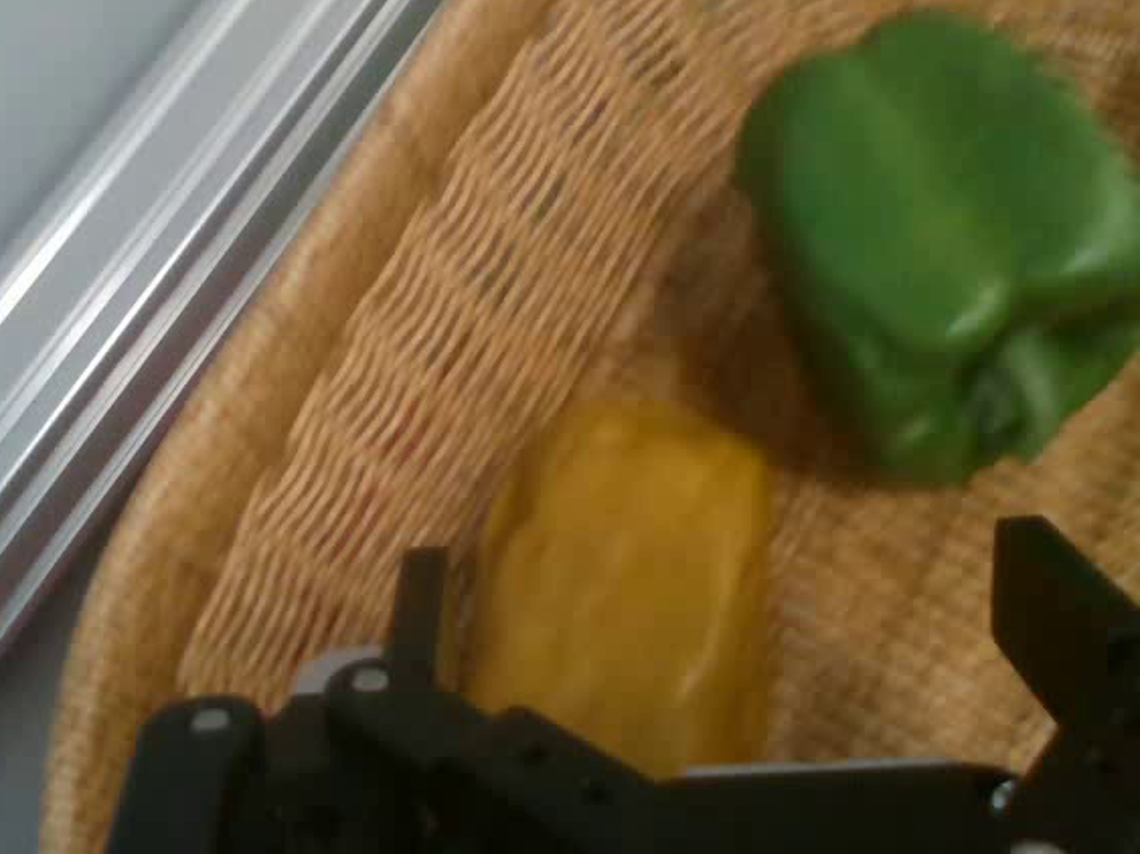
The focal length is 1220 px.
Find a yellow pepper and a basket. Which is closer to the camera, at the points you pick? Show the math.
Yellow pepper: pixel (624, 573), depth ≈ 22.6 cm
Basket: pixel (454, 286), depth ≈ 27.1 cm
Compare the depths: 22.6 < 27.1
Answer: yellow pepper
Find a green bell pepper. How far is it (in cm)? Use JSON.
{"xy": [938, 266], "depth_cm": 22.0}
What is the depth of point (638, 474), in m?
0.236
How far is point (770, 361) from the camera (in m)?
0.281
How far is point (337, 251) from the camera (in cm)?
24.7
